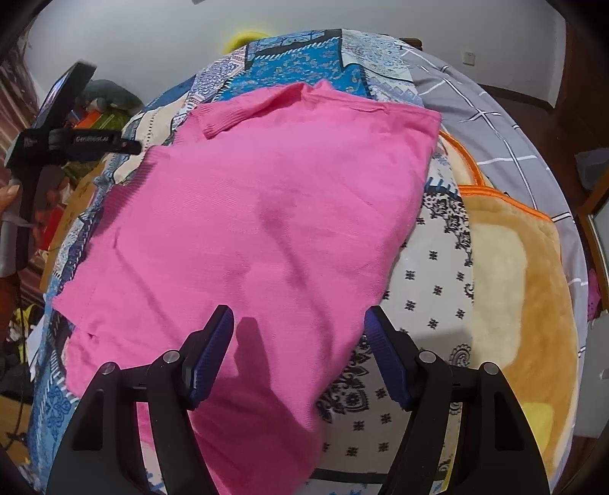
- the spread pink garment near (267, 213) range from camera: 156mm
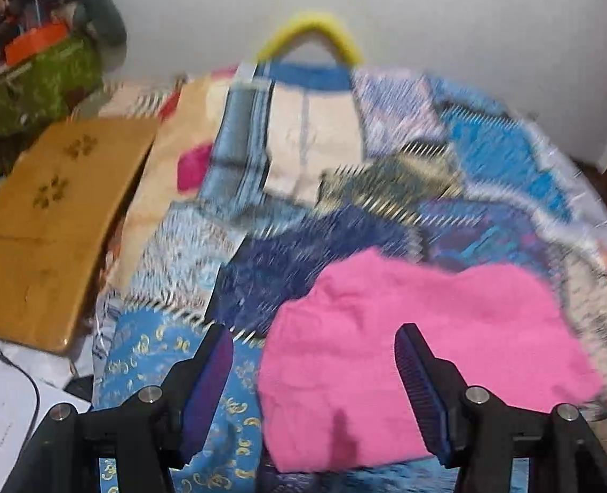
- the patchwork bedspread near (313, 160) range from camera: 531mm
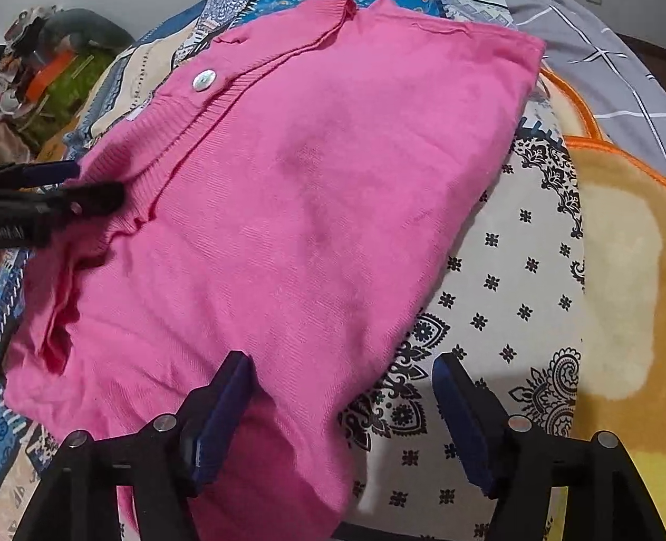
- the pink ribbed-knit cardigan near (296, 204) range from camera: 132mm
